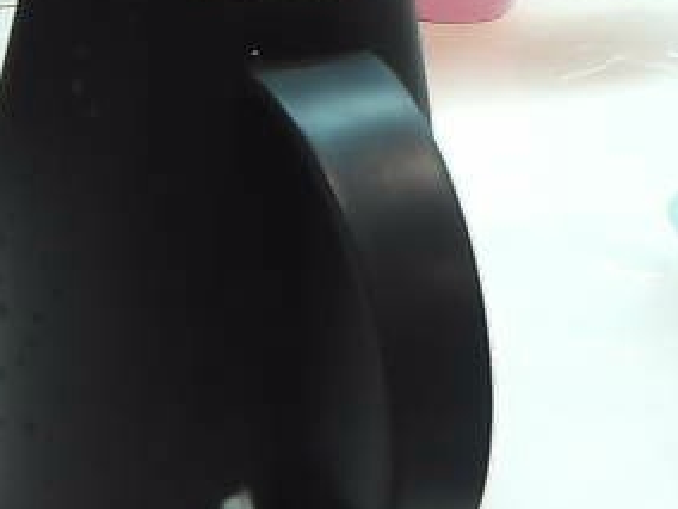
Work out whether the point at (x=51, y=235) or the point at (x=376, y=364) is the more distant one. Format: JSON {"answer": "point at (x=51, y=235)"}
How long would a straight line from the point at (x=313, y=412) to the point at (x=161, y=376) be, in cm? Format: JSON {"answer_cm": 3.4}
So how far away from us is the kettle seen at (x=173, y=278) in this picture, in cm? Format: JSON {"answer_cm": 22.7}
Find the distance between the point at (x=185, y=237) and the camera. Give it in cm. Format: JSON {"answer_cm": 22.3}
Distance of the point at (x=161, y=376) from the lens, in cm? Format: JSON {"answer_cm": 23.7}
